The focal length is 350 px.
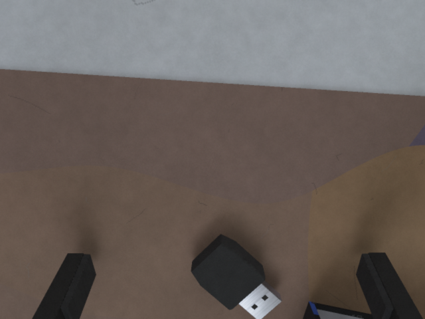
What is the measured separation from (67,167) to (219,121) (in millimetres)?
56

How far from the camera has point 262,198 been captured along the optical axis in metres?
0.12

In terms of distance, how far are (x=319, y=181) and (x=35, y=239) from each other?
0.347 feet

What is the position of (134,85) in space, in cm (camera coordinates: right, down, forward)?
(-2.6, -2.4, 11.6)

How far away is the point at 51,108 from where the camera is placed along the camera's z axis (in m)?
0.12

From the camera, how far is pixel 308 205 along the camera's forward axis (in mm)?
126

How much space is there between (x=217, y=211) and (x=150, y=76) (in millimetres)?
52

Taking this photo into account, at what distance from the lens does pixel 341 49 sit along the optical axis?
11.3 centimetres

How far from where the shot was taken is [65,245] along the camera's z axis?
131mm

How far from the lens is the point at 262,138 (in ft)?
0.39

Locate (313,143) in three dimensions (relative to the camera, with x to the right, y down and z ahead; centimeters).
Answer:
(3.5, -0.5, 12.0)

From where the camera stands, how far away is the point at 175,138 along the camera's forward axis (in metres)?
0.12

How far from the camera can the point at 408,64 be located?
0.374ft

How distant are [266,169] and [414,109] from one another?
0.174ft
